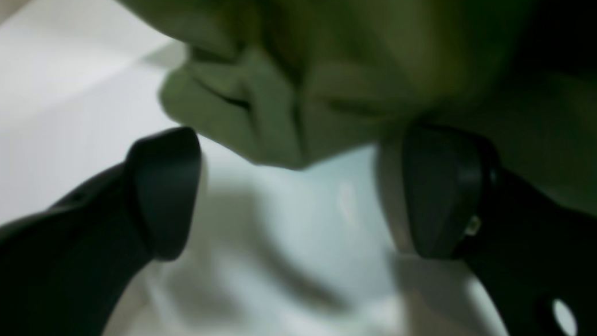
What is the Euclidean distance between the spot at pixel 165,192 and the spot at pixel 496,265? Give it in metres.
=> Approximately 0.086 m
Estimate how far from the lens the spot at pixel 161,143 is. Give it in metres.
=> Approximately 0.085 m
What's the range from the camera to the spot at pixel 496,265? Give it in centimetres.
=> Approximately 7.2 cm
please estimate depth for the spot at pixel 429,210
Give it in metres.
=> Approximately 0.081 m
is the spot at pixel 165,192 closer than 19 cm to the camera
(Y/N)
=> Y
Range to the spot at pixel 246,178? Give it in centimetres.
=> Approximately 14.7 cm
